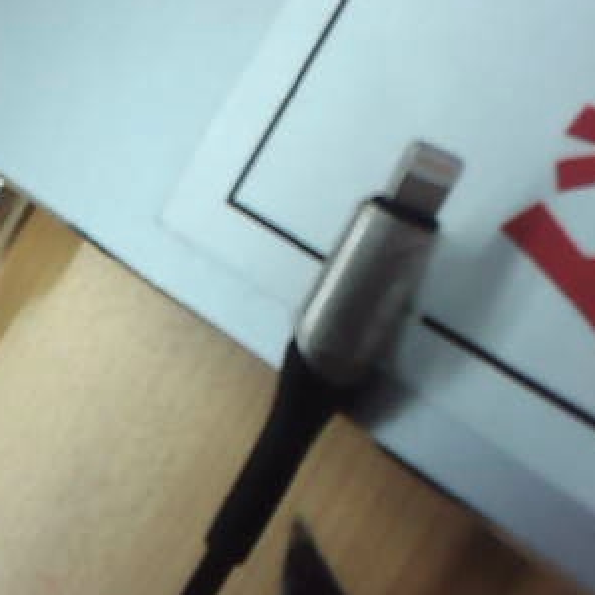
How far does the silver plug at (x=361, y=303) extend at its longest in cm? 2.7 cm
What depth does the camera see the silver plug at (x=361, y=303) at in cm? 9.2 cm
